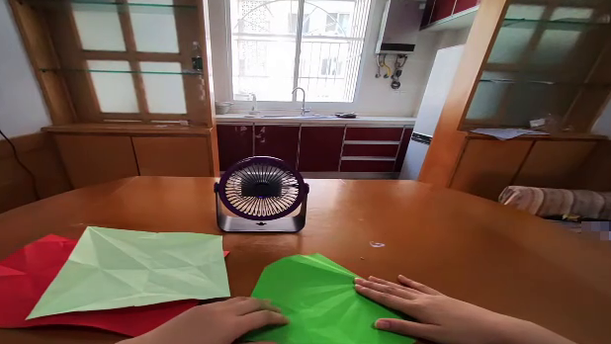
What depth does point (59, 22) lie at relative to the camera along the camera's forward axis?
1698mm

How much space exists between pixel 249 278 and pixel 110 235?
24.7 centimetres

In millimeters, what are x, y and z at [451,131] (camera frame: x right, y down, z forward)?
(864, -293, 2097)

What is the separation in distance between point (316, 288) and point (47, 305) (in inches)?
12.46

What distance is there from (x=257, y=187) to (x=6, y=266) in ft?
1.302

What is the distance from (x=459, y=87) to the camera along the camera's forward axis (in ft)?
6.752

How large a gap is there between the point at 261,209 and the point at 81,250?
28.5 centimetres

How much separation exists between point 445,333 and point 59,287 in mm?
439

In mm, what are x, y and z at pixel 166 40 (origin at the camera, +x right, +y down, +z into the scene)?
(-743, -899, 1815)

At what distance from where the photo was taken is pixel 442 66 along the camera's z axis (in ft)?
9.411

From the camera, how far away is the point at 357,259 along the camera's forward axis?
477mm

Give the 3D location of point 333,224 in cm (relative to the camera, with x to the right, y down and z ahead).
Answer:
(5.6, 14.2, 62.6)

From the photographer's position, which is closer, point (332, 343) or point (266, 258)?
point (332, 343)

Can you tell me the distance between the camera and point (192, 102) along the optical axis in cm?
200.5

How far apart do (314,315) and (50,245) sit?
1.441ft

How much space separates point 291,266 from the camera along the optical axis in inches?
16.73

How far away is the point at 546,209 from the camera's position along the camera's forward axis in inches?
62.83

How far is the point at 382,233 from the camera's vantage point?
59.1 cm

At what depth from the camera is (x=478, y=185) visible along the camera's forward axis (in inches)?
81.08
